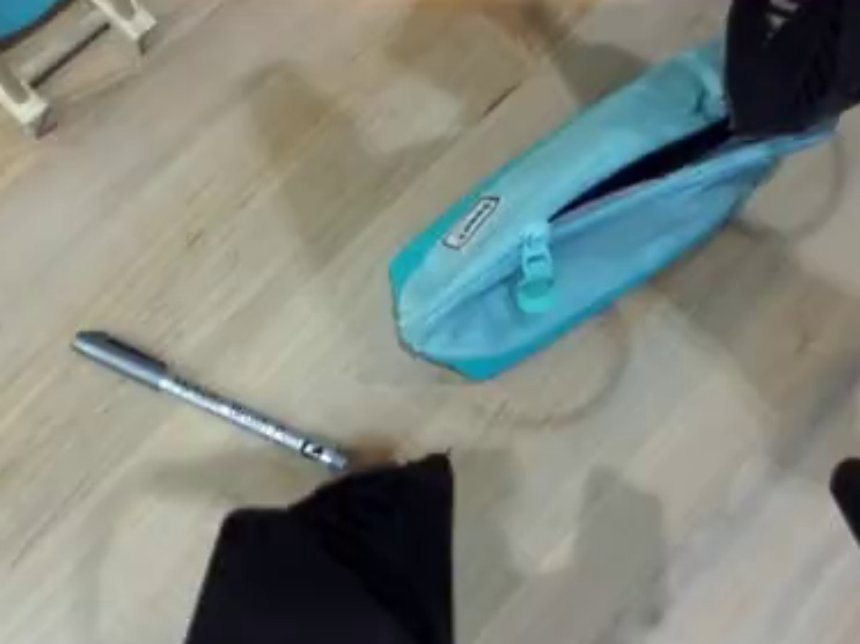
Check whether the width of the bag at [612, 196] is under 6 cm.
A) Yes
B) No
Answer:
B)
Longest side of the bag at [612, 196] — how long?
A) 18 cm
B) 6 cm
C) 11 cm
Answer:
A)
distance camera the silver-grey pen at [127, 359]
A) 23 cm
B) 13 cm
C) 40 cm
Answer:
C)
